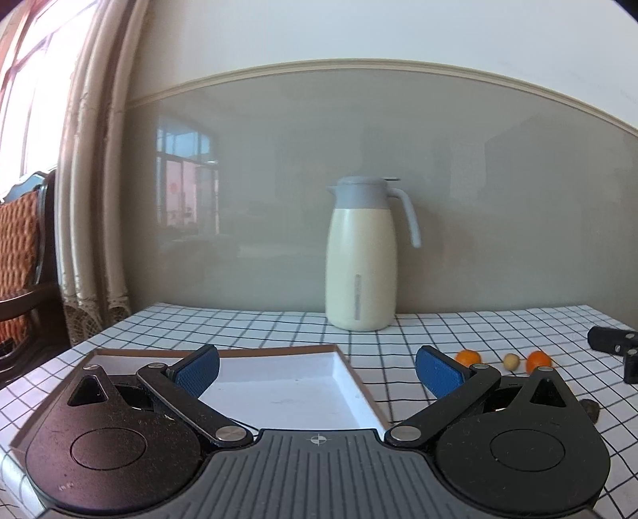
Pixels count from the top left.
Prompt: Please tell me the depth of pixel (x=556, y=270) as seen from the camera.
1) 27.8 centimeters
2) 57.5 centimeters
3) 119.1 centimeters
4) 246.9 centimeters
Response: 2) 57.5 centimeters

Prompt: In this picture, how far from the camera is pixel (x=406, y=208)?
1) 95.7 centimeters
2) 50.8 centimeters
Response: 2) 50.8 centimeters

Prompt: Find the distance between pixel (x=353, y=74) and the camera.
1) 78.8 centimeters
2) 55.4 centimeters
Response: 2) 55.4 centimeters

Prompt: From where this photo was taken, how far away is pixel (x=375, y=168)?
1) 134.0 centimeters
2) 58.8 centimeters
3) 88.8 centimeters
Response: 2) 58.8 centimeters

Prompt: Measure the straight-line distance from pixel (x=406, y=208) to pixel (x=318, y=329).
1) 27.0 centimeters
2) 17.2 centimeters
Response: 1) 27.0 centimeters

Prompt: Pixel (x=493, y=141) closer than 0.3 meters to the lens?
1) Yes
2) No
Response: 2) No

